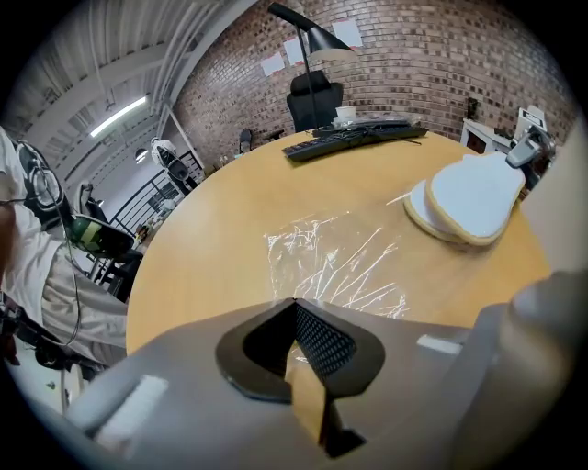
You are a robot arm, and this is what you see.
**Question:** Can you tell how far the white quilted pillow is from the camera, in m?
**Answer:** not visible

